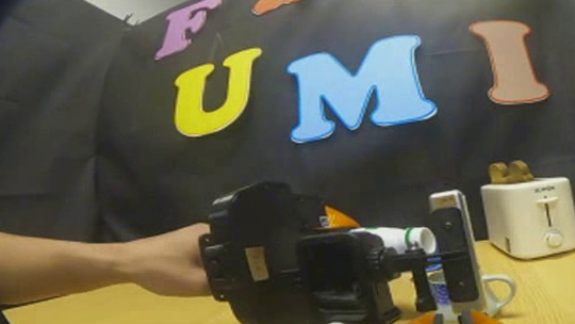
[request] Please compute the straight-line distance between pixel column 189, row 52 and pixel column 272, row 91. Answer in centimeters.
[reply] Just about 42.3 cm.
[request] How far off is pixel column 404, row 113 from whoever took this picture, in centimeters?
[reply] Somewhere near 68.1 cm.
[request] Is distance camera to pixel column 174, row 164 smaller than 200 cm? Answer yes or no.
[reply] Yes
